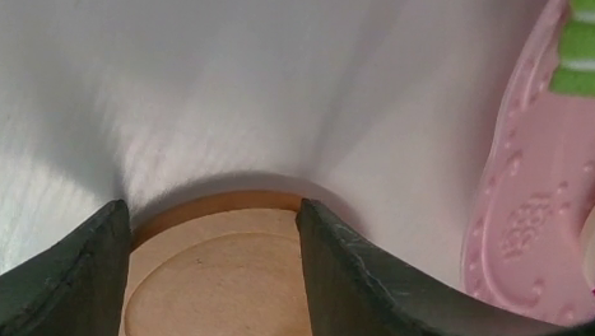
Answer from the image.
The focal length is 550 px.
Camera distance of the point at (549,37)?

5.0 inches

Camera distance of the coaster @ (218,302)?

6.7 inches

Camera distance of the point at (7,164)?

5.0 inches

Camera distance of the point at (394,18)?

5.2 inches

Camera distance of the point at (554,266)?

7.7 inches

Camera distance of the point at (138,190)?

5.6 inches

